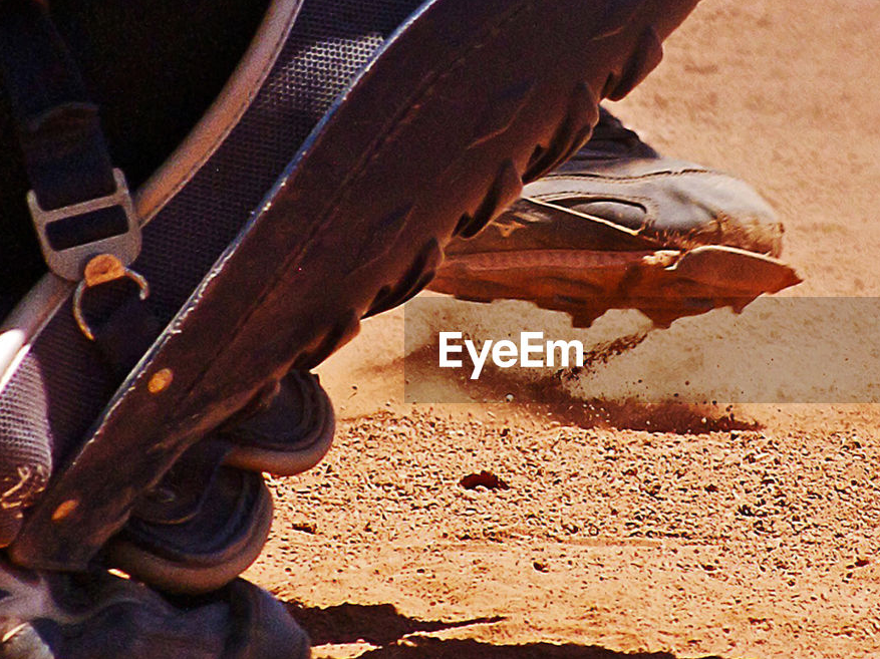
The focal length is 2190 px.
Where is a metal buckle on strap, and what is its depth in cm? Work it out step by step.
Pixel: (96, 248)
Edge pixels: (40, 243), (136, 221)
Apparent size = sqrt((136 - 40)^2 + (243 - 221)^2) = 98 px
True size: about 4.5 cm
Depth = focal length * true size / apparent size = 2190 * 4.5 / 98 = 100.6 cm
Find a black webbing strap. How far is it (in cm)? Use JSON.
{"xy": [60, 142], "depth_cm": 98.8}
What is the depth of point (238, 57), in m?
1.036
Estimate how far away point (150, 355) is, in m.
1.000
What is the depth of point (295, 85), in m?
1.016
